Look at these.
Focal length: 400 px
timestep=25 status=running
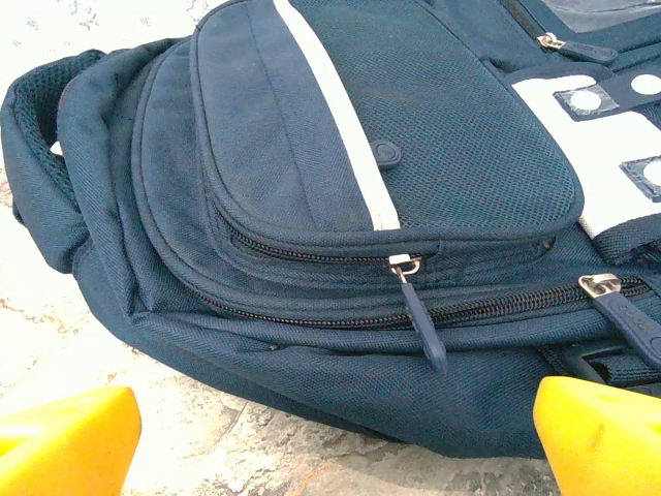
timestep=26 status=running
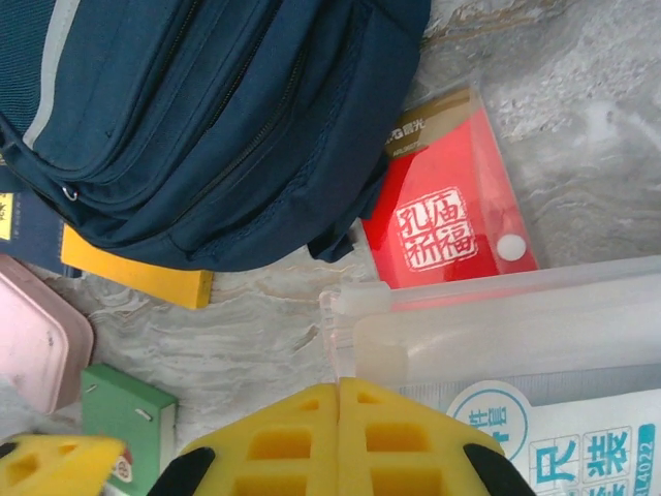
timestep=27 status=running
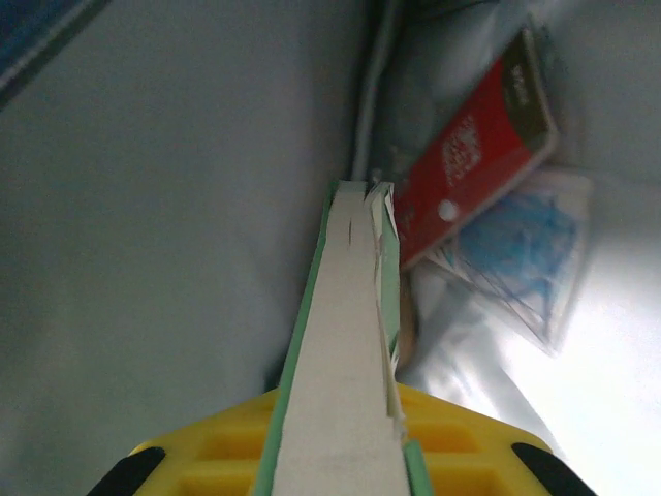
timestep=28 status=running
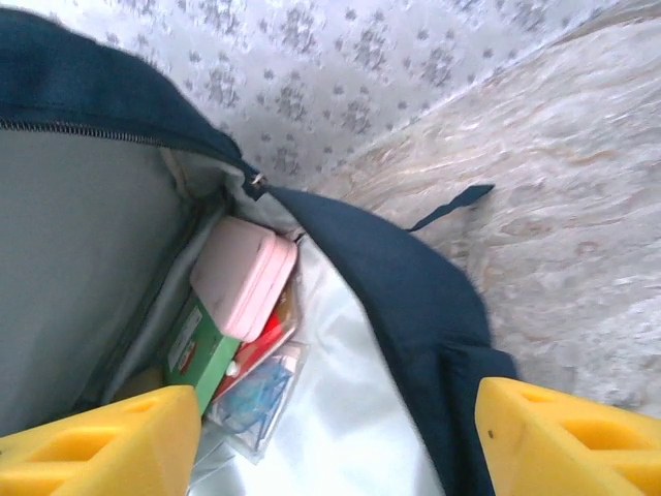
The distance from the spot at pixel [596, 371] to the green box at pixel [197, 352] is 11.5in.
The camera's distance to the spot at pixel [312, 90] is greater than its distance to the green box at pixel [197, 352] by 6.7in.
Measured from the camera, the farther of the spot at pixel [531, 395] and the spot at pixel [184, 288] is the spot at pixel [184, 288].
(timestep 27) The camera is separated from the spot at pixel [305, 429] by 2.5in.
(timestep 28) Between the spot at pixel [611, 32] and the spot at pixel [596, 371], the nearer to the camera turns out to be the spot at pixel [596, 371].
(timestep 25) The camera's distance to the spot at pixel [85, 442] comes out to 3.0in.
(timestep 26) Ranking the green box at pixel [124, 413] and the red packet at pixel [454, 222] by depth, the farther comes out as the green box.
